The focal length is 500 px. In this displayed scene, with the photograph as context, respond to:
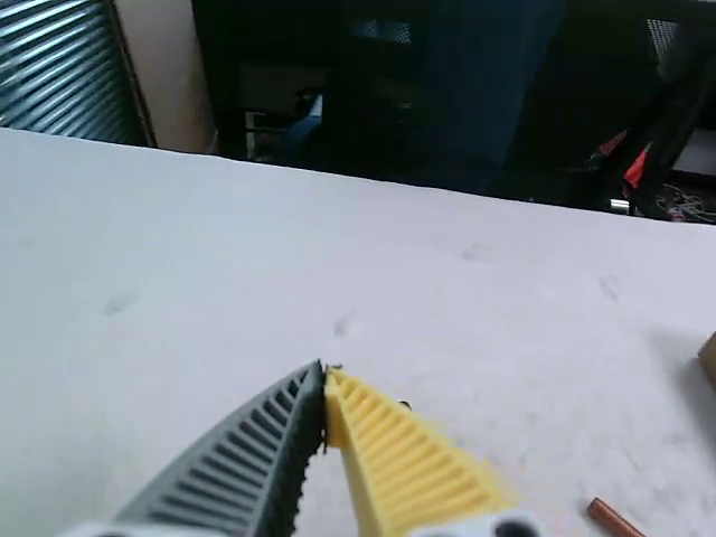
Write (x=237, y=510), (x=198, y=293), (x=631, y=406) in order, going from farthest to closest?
(x=198, y=293), (x=631, y=406), (x=237, y=510)

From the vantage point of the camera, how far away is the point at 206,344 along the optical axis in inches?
12.20

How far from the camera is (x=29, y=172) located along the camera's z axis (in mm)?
439

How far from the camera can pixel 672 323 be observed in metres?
0.38

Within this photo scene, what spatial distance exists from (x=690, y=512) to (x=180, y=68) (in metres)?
1.34

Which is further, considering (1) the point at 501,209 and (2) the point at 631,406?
(1) the point at 501,209

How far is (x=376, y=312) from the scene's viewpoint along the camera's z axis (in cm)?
35.0

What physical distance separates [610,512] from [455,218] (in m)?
0.27

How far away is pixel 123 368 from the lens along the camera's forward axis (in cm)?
28.9

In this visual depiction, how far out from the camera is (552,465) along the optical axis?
270 mm

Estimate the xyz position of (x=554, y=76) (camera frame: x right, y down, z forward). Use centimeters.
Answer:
(22.9, -22.8, 59.6)

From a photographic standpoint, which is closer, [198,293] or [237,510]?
[237,510]

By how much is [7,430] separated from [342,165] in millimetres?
509

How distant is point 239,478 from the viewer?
89 millimetres

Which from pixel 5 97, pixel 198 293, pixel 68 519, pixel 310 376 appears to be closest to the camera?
pixel 310 376

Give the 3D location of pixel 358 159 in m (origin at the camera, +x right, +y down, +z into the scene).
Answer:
(-0.001, -0.142, 0.639)

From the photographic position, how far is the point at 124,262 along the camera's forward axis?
1.186 feet

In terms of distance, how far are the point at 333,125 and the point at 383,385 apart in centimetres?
45.9

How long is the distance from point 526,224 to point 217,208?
0.28m

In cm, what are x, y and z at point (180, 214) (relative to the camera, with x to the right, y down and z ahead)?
(-14.8, -4.7, 41.7)

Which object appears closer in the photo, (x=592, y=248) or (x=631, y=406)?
(x=631, y=406)

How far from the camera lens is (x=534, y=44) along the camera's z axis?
0.48m

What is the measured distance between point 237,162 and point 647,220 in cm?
40.8
